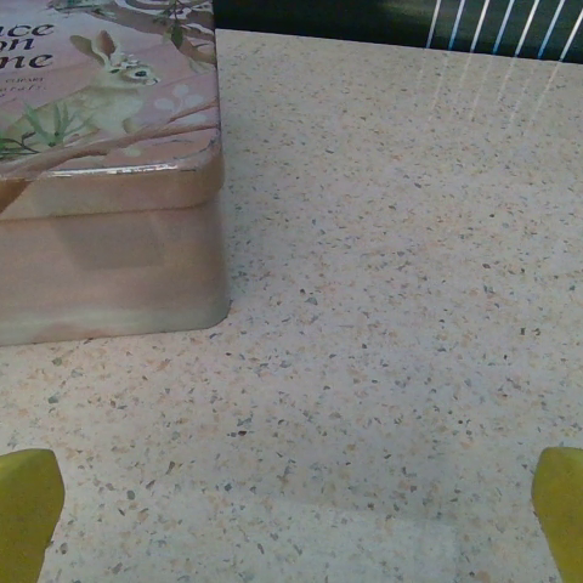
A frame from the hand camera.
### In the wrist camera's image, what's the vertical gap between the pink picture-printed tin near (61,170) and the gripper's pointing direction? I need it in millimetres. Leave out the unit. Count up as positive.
44

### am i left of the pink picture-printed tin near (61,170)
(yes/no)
No.

